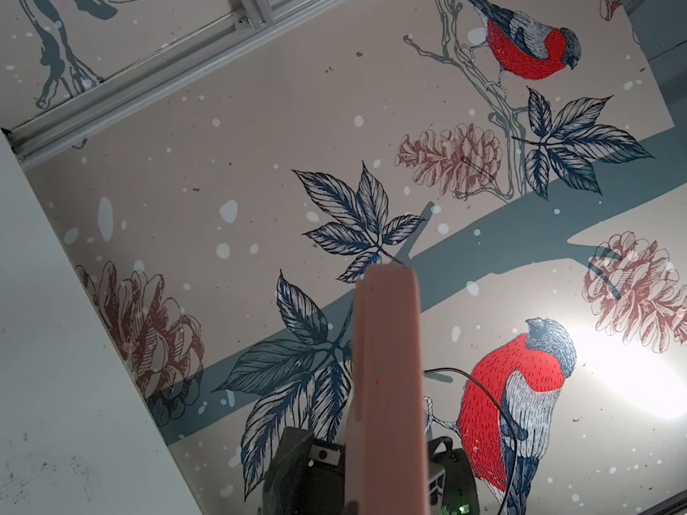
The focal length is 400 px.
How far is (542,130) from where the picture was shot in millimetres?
635

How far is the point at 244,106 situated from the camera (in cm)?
68.8

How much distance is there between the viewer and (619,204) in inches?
24.44

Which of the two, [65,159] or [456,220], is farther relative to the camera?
[65,159]

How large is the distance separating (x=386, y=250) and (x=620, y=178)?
15.43 inches

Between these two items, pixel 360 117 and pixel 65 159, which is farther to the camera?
pixel 65 159

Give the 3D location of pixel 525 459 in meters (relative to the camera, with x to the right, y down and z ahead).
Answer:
(0.321, 0.330, 0.658)

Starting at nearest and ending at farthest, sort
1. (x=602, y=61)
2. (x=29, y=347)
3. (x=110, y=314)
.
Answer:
1. (x=29, y=347)
2. (x=602, y=61)
3. (x=110, y=314)

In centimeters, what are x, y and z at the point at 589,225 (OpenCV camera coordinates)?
(40.2, -4.8, 62.7)

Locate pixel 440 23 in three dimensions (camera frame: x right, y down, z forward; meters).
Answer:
(0.159, -0.347, 0.659)

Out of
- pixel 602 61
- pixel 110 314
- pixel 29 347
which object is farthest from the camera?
pixel 110 314

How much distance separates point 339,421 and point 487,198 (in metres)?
0.427

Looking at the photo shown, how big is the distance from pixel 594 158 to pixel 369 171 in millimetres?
363

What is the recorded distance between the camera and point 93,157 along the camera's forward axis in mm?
714

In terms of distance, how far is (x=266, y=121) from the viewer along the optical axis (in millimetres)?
684

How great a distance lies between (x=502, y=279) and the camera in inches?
25.31

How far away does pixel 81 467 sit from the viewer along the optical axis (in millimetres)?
495

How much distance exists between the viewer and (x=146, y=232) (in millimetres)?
705

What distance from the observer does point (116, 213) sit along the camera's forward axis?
0.710 m

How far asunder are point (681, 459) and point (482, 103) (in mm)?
686

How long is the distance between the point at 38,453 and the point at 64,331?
0.160 metres

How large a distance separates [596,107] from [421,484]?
729 mm
